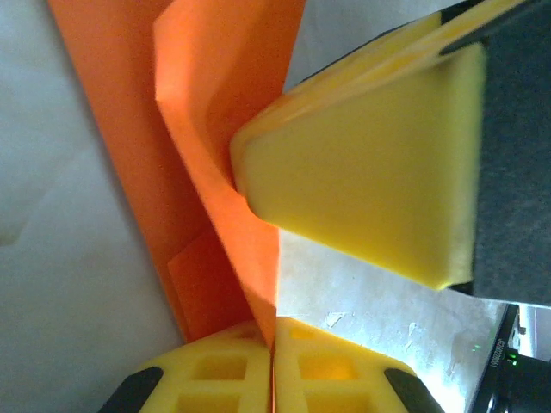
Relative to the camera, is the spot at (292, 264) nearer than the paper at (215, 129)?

no

